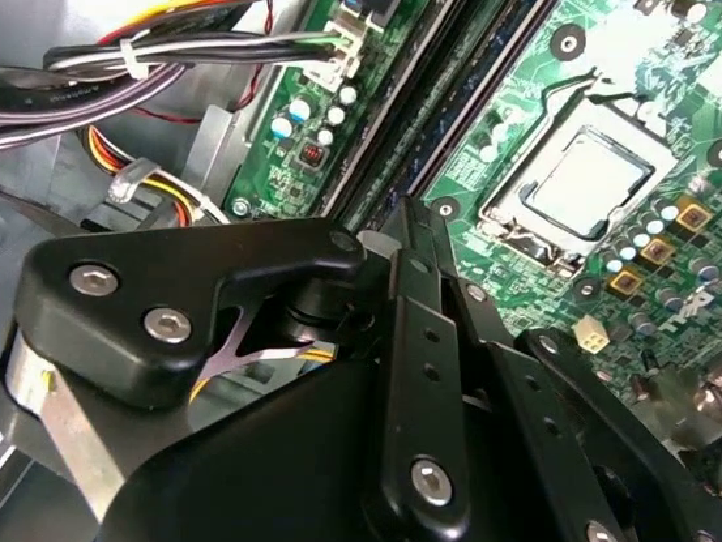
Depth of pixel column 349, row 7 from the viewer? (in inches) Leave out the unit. 6
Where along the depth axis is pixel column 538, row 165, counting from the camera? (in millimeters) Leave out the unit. 192
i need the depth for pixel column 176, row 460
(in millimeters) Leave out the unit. 62
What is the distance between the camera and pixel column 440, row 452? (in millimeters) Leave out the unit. 70
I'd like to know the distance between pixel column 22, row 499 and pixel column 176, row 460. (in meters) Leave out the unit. 0.18
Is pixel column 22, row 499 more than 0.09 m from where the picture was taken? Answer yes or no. Yes
